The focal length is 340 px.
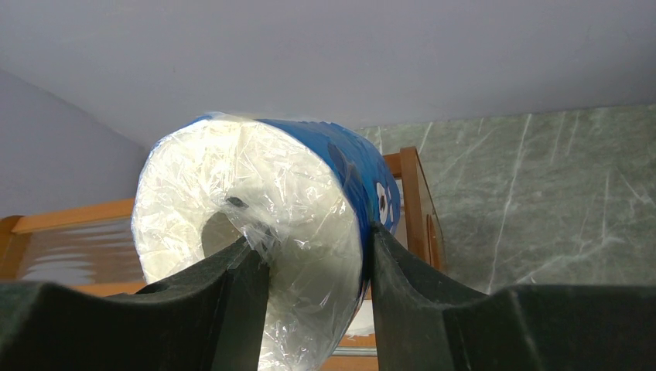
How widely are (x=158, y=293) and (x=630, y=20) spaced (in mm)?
496

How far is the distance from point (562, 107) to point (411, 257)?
536 mm

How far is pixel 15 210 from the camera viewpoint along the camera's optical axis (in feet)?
1.940

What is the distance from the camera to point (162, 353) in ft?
0.185

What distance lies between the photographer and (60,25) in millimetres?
466

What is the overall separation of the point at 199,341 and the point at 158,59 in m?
0.555

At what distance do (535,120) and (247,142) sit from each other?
1.722 feet

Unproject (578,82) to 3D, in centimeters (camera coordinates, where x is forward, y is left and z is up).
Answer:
(44.9, -33.1, 13.8)

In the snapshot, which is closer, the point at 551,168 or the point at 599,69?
the point at 599,69

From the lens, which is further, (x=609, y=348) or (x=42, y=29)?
(x=42, y=29)

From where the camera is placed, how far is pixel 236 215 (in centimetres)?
12.9

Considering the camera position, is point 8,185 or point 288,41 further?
point 8,185

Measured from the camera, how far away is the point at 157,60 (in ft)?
1.688

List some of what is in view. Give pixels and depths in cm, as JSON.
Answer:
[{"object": "blue-wrapped paper towel roll", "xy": [263, 182], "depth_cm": 12.4}, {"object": "shelf", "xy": [411, 193], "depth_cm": 22.6}]

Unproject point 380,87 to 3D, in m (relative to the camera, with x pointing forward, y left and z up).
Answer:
(0.512, -0.072, 0.147)

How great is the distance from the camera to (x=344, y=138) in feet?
0.508

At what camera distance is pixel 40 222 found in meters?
0.387

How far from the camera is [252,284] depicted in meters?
0.105
